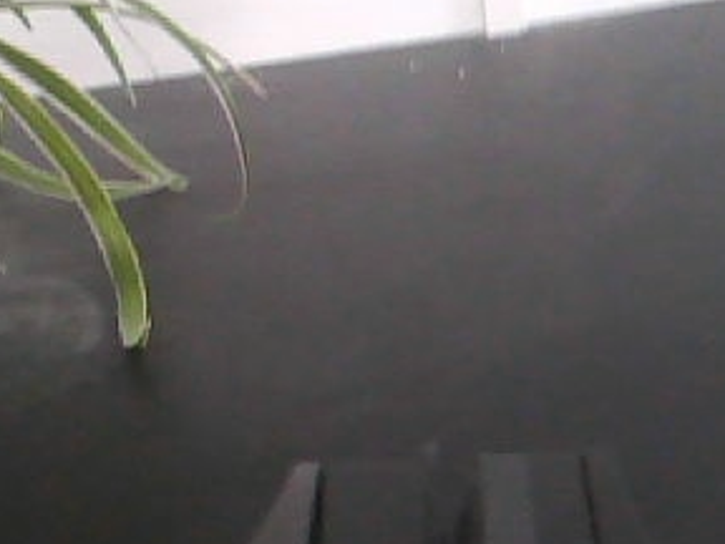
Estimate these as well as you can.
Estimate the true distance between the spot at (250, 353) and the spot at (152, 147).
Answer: 27.4 cm.
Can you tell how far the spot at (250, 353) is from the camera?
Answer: 50.8 cm.
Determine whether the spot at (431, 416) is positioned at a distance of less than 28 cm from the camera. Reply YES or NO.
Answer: NO.
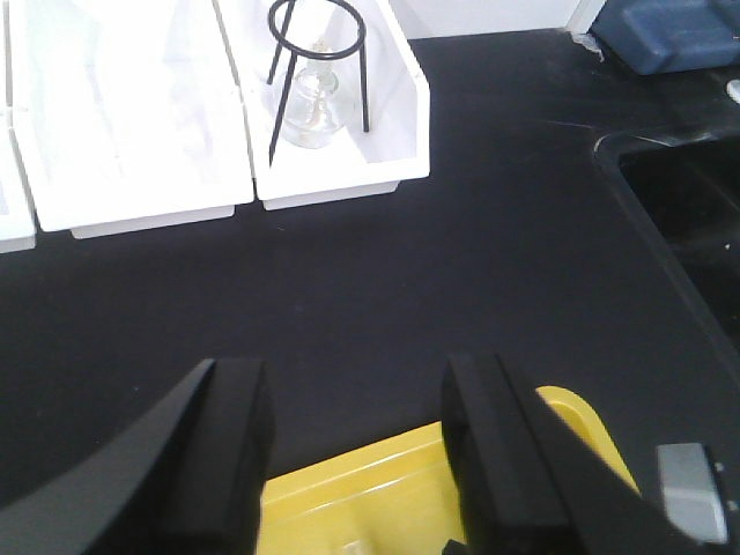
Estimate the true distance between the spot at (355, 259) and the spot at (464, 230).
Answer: 11.6 cm.
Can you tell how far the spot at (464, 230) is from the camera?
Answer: 55.3 cm.
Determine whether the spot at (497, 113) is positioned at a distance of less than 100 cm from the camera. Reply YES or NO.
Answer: YES.
